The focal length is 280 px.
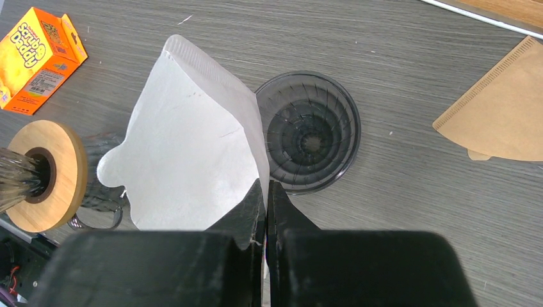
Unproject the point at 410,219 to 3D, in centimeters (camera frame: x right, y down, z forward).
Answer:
(13.6, 6.5, 27.3)

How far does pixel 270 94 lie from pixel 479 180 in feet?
0.692

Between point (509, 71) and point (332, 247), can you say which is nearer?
point (332, 247)

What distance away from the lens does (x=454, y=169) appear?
0.867 ft

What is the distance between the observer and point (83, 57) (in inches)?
17.14

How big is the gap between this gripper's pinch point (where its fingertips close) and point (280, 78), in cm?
12.5

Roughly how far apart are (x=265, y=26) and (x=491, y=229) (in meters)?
0.322

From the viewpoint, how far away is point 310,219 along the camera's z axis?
0.996 ft

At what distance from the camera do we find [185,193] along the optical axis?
0.487 ft

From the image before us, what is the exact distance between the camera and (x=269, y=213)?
9.6 centimetres

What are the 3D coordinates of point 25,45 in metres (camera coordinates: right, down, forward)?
(-0.382, -0.168, 0.423)

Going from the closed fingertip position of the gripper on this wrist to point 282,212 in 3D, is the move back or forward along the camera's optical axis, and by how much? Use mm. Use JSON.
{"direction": "back", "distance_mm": 53}

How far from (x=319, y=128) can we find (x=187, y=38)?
0.757 ft

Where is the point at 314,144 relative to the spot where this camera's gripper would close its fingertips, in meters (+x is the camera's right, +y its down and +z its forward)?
(0.049, -0.028, 0.154)

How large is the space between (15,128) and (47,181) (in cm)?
29.5

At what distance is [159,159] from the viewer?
145 mm

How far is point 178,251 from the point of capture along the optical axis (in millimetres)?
33

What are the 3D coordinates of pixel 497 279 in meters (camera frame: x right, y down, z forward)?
(0.202, 0.112, 0.246)

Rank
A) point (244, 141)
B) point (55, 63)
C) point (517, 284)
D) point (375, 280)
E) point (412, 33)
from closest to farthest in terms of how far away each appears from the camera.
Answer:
point (375, 280), point (244, 141), point (517, 284), point (412, 33), point (55, 63)

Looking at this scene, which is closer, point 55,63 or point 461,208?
point 461,208

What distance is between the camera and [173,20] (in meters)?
0.389

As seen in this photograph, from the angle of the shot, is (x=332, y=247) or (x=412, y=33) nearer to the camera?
(x=332, y=247)

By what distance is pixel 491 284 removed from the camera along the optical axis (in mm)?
247

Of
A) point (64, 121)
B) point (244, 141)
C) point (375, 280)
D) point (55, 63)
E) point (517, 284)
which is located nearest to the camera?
point (375, 280)

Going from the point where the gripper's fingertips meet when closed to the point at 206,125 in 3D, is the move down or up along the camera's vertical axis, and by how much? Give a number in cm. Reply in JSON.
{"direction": "up", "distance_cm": 3.1}

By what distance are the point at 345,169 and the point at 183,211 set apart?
12.5cm

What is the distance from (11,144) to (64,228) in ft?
0.549
